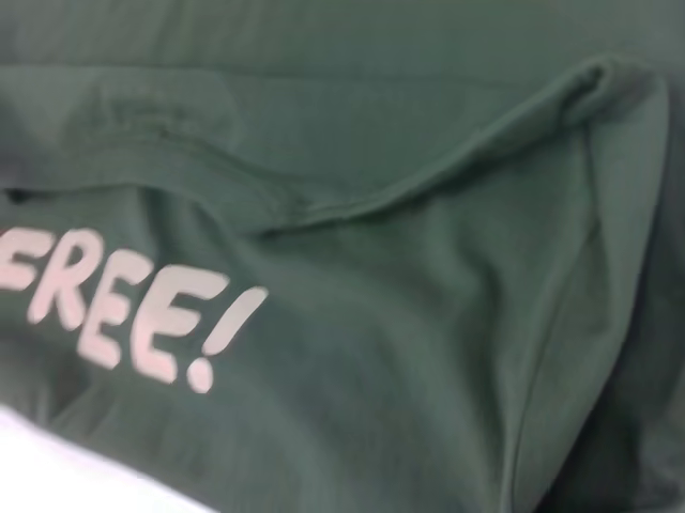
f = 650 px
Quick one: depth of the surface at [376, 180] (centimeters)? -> about 27.6 centimeters
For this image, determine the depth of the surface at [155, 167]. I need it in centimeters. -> about 32.5 centimeters
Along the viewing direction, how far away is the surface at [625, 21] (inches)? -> about 9.9 inches
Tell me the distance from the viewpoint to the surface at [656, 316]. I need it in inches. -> about 8.4 inches
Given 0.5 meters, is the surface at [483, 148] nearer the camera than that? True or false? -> true
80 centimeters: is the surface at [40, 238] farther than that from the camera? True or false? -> false
